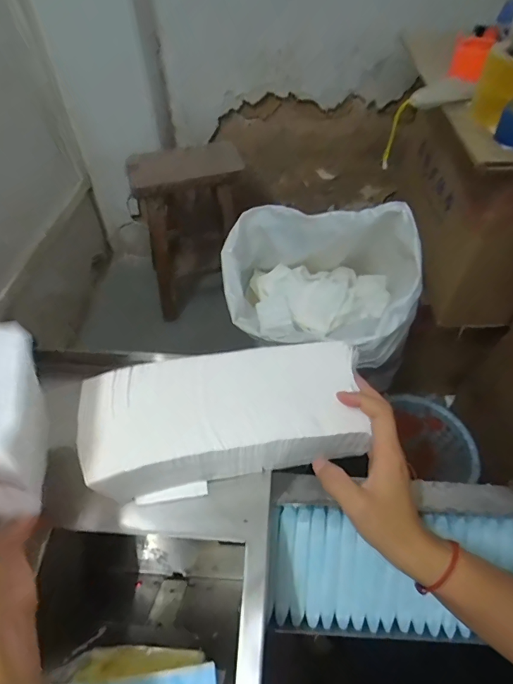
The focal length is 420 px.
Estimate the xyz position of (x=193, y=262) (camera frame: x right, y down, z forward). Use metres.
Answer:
(-0.275, -0.346, 1.838)

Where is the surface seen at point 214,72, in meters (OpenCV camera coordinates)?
(-0.129, -0.831, 1.297)

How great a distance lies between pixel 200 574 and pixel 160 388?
0.269 m

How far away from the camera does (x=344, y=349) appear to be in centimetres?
43.0

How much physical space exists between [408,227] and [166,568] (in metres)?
0.652

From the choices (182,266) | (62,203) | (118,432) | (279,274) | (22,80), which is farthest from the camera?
(182,266)

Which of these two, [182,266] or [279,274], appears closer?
[279,274]

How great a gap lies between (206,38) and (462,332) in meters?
1.107

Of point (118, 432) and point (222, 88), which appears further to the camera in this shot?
point (222, 88)

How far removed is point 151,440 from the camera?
35.3 cm

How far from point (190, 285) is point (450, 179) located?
874 mm

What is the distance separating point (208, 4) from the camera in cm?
117.4

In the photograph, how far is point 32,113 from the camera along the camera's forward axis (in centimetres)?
126.9

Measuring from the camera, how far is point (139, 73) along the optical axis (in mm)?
1289

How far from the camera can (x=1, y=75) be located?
1.172m

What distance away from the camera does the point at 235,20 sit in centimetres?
119.9

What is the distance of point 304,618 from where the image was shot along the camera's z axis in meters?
0.418

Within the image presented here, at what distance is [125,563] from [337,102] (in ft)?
4.676

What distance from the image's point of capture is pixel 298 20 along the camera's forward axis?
116.8 centimetres

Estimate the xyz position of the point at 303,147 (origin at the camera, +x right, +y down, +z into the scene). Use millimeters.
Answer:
(160, -667, 1440)

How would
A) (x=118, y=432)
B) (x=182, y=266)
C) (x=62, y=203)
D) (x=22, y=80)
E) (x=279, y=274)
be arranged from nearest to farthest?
(x=118, y=432)
(x=279, y=274)
(x=22, y=80)
(x=62, y=203)
(x=182, y=266)

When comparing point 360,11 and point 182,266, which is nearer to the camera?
point 360,11

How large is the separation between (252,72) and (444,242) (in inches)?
33.30
